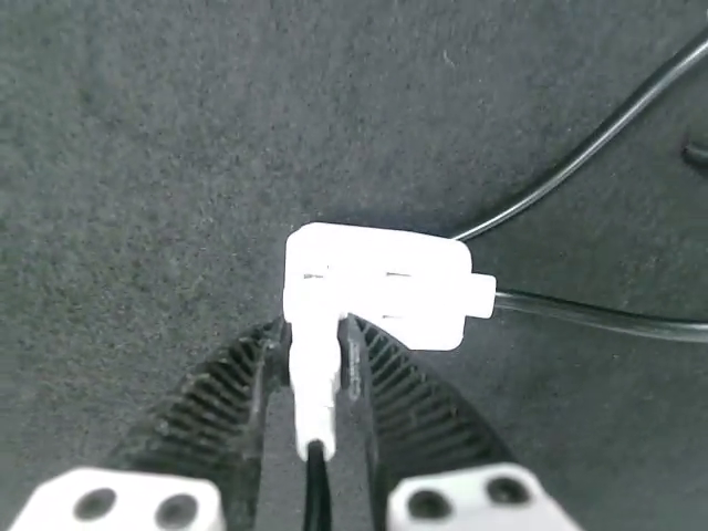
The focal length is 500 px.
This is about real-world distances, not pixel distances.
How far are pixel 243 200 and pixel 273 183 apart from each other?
0.011 metres

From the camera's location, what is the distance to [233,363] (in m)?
0.106

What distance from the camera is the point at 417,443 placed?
8.5cm

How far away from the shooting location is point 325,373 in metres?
0.122

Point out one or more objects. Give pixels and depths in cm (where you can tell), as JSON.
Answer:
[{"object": "white plug", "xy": [312, 387], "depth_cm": 12.2}, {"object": "outlet socket", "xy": [382, 282]}]

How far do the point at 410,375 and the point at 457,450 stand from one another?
0.022m

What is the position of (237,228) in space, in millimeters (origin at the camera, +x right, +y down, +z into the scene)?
(-34, -9, 155)

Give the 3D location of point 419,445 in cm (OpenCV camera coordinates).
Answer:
(1.2, 3.1, 8.5)

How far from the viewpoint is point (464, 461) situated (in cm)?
8.1

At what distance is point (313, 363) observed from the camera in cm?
12.2

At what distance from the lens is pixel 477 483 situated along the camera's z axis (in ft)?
0.247

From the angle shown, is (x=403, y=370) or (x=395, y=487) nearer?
(x=395, y=487)

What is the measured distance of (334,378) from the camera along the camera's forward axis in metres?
0.123

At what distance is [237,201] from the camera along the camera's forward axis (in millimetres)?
151

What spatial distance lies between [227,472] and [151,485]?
0.012 m

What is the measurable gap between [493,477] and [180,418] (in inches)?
2.11
